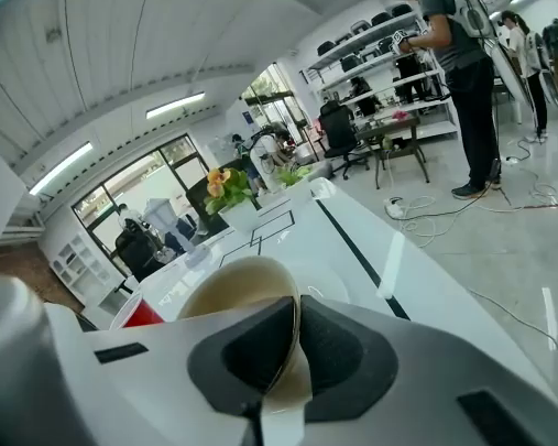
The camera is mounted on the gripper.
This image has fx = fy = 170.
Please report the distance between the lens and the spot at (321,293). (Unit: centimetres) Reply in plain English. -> The spot at (321,293) appears at a camera distance of 14.8 cm.
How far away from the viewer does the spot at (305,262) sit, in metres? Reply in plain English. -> The depth of the spot at (305,262) is 0.199 m.
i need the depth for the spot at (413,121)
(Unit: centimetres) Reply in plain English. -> The camera sees the spot at (413,121) at a depth of 99.0 cm.
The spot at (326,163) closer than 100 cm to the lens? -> nope
